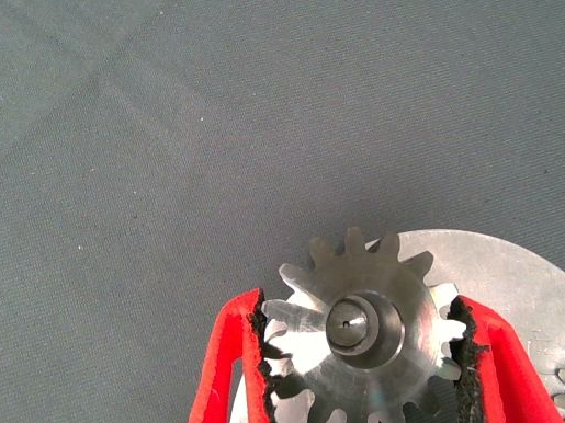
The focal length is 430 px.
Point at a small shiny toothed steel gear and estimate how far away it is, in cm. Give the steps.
Pixel: (365, 336)
Opposite edges: (350, 229), (380, 422)
Size in the image = sqrt((380 - 350)**2 + (422 - 229)**2) = 195 px
Physical size ~ 3.8 cm
Distance from the camera = focal length * physical size / size in the image = 430 * 3.8 / 195 = 8.4 cm
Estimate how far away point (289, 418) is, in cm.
11.4
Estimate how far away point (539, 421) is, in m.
0.066
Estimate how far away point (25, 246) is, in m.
0.133
